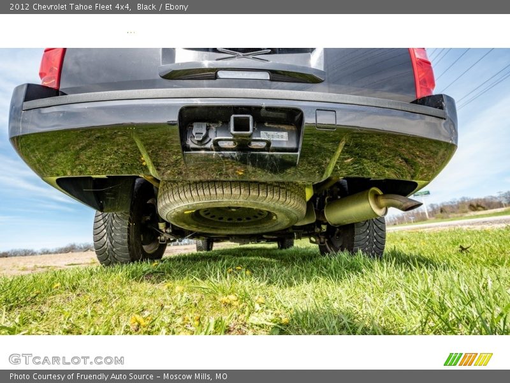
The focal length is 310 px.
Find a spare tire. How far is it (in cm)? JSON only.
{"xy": [231, 205], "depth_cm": 155.4}
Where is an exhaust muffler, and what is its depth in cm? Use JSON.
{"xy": [366, 207], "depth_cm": 168.7}
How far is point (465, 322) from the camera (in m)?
1.011
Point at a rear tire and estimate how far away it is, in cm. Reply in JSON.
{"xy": [129, 230], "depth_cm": 215.3}
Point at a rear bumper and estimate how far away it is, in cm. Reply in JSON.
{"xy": [162, 154], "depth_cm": 128.1}
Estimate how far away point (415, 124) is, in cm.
131.1
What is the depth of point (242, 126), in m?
1.240
